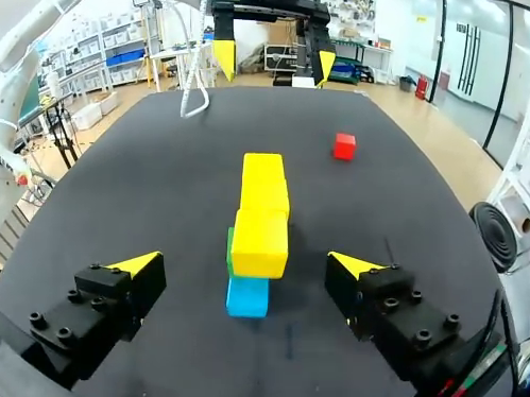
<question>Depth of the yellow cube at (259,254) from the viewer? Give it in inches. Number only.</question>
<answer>4.4</answer>
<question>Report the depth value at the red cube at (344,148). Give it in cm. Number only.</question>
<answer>31.6</answer>
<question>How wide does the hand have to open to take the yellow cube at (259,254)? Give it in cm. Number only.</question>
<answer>2.9</answer>
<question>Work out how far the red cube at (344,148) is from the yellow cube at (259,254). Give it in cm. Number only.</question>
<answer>25.9</answer>
